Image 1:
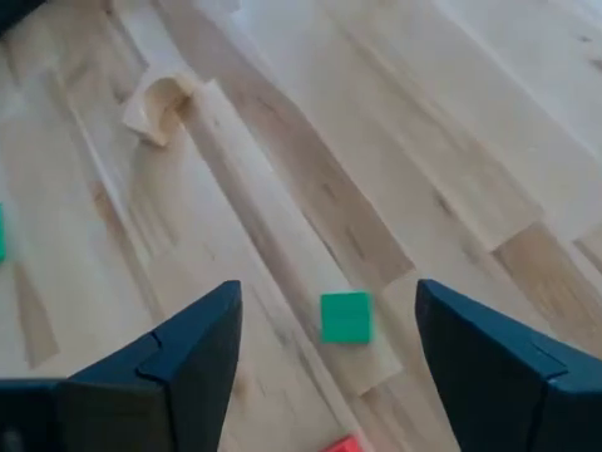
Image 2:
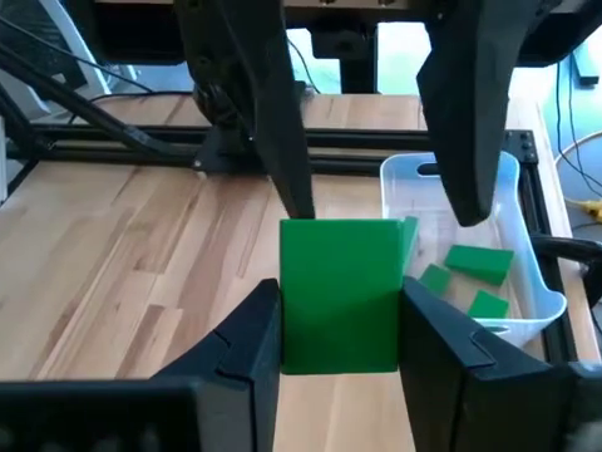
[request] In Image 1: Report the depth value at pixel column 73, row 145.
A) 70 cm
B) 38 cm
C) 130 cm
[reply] B)
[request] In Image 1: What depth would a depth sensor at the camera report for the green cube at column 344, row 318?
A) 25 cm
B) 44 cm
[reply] A)
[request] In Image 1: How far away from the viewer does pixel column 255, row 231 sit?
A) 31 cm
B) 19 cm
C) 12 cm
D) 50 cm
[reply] A)
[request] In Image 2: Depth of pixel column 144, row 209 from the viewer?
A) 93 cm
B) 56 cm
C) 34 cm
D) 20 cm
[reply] B)
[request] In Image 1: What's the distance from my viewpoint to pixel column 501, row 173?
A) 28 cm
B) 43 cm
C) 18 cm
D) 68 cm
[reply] A)
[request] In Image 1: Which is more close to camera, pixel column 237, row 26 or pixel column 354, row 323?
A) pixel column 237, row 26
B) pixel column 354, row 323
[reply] B)
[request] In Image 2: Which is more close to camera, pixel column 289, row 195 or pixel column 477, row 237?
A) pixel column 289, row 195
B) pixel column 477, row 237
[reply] A)
